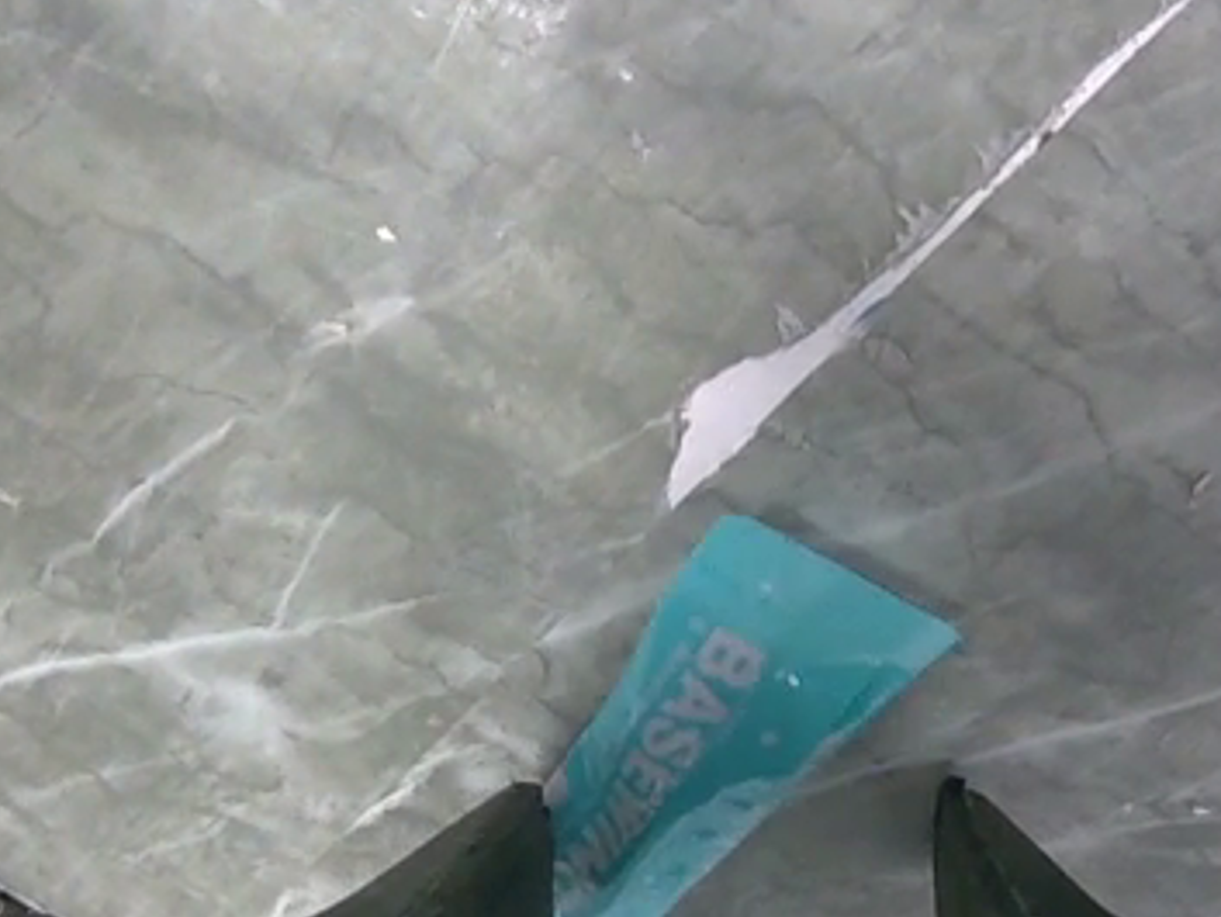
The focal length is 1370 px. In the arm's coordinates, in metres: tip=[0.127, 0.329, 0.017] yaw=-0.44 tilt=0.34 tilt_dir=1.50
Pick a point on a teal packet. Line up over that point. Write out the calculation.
Teal packet: pixel (773, 655)
Going straight down, the gripper lands at: (738, 815)
Offset right in the image ≈ 0.005 m
Offset up in the image ≈ 0.023 m
Image right, in the arm's axes = (cos(yaw), sin(yaw)) = (cos(-0.44), sin(-0.44)) = (0.905, -0.426)
Image up, in the arm's axes = (-sin(yaw), cos(yaw)) = (0.426, 0.905)
Move = offset right * image right + offset up * image up = 0.005 * (0.905, -0.426) + 0.023 * (0.426, 0.905) = (0.014, 0.019) m
Goal = tip + move = (0.127, 0.329) + (0.014, 0.019) = (0.141, 0.348) m
Length of the move = sqrt(0.014^2 + 0.019^2) = 0.024 m
Already lined up (within 0.02 m)? 0.024 >= 0.02, so no
